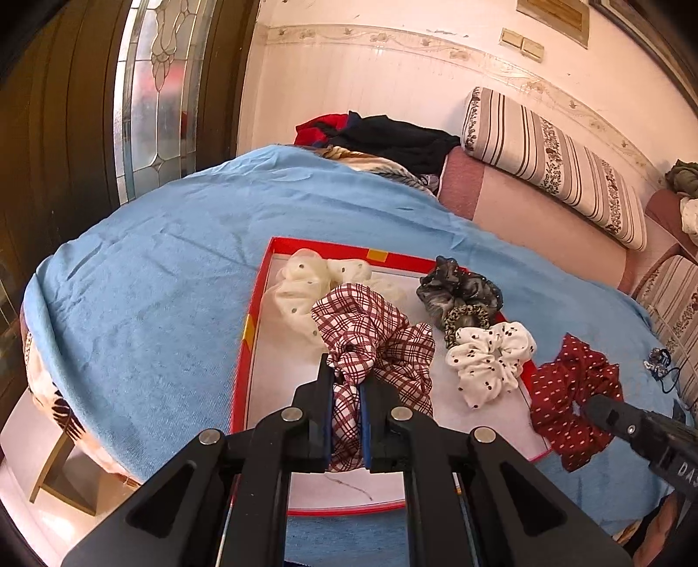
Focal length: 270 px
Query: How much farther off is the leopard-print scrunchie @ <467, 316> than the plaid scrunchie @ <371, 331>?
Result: By about 0.134 m.
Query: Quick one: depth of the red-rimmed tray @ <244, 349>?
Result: 0.179 m.
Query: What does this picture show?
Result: A black gripper holds a piece of gathered fabric over a shallow tray of scrunchies on a blue-covered surface, with cushions and clothes behind.
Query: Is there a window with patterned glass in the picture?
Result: Yes, there is a patterned glass window at the upper left.
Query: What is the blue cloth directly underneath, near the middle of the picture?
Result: The red-rimmed tray
